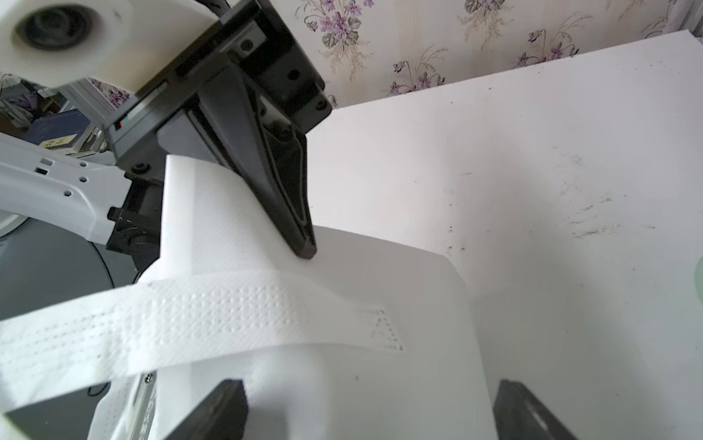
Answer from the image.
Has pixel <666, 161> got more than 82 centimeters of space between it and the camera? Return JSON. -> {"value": false}
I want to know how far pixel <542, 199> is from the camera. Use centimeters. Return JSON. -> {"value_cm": 40.3}
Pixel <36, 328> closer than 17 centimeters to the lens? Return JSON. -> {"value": true}
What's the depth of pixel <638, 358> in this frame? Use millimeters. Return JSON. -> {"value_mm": 299}
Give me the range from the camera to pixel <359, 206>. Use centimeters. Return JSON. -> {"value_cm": 47.0}
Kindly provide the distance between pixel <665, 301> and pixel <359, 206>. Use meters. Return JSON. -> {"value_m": 0.344}
